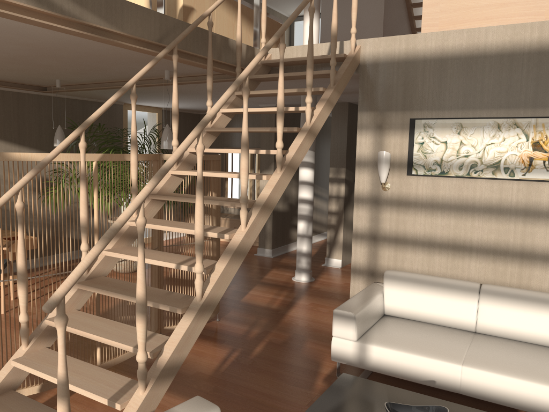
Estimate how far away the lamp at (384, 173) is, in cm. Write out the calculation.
Edge pixels: (383, 150), (383, 190)
True size ≈ 35.1 cm
Size in the image = 190 - 150 = 40 px
Focal length ≈ 480 px
Depth = focal length * true size / size in the image = 480 * 35.1 / 40 = 421.2 cm
